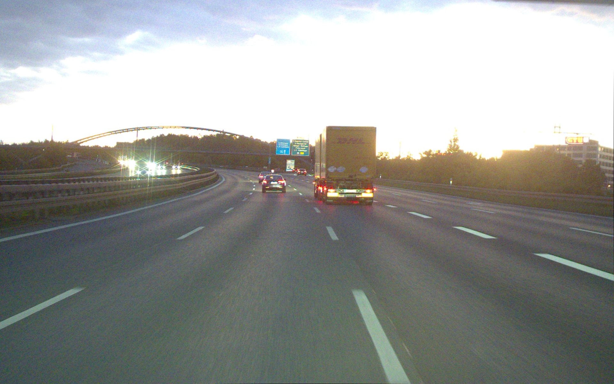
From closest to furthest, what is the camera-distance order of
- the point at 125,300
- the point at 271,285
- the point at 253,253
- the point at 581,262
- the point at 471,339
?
the point at 471,339 < the point at 125,300 < the point at 271,285 < the point at 581,262 < the point at 253,253

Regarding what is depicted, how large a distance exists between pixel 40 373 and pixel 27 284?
6.91 metres

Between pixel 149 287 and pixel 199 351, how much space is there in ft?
18.1

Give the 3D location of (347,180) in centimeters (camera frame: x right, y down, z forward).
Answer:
(211, -38, 5453)

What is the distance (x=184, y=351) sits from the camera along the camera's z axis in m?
9.53

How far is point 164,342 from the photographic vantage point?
32.9ft

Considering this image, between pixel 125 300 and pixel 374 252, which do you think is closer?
pixel 125 300

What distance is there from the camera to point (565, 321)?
11.6 m

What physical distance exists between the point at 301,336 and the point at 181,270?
24.4 ft

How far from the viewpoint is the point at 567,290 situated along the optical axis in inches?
579

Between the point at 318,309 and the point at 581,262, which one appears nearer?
the point at 318,309

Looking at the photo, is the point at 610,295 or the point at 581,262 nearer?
the point at 610,295

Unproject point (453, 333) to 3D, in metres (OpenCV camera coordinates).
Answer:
(1.43, 1.39, 10.55)

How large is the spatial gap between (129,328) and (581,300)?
5795 millimetres

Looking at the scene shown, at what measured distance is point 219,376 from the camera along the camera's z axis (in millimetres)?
8377

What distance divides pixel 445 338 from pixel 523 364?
1391 millimetres

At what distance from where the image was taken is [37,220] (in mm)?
31499

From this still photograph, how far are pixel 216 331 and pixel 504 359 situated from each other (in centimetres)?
300

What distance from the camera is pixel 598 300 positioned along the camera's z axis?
13.6 m

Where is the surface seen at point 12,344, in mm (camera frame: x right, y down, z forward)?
(-2612, 1389, 9798)

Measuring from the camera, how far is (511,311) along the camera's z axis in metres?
12.3

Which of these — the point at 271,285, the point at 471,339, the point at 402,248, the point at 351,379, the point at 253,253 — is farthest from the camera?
the point at 402,248

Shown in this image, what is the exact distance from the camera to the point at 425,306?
1292 centimetres
